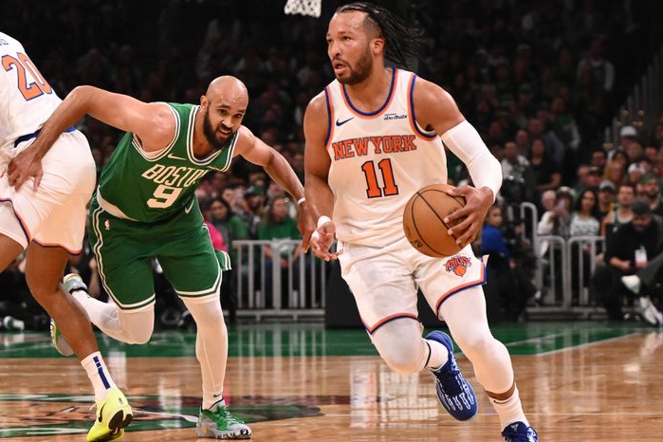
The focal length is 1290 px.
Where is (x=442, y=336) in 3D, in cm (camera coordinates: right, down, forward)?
(55, 57, 642)

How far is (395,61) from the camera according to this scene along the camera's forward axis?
6.61 metres

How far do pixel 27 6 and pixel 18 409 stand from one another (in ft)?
57.4

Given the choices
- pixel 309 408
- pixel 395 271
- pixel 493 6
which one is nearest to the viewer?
pixel 395 271

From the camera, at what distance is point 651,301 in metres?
14.0

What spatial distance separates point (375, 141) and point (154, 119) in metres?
1.10

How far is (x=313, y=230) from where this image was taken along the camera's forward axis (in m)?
6.15

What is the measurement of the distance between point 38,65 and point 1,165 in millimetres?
17221

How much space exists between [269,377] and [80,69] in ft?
46.0

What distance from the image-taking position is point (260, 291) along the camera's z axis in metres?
15.8

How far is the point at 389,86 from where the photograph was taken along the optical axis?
19.5 ft

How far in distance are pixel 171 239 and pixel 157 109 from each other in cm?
74

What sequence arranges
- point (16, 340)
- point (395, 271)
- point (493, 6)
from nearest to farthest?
point (395, 271) < point (16, 340) < point (493, 6)

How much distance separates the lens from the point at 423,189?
559 centimetres

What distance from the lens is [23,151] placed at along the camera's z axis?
6.14 meters

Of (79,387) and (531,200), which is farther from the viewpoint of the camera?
(531,200)

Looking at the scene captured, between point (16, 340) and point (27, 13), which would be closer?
point (16, 340)

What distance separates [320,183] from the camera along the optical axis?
6080 mm

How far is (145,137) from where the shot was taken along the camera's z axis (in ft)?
20.4

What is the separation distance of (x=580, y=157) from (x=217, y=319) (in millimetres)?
12669

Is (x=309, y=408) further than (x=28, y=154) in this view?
Yes

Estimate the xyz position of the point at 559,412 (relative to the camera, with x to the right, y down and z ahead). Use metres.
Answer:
(1.26, 1.06, 7.14)

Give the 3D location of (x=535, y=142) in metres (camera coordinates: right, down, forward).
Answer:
(2.68, -1.03, 17.05)
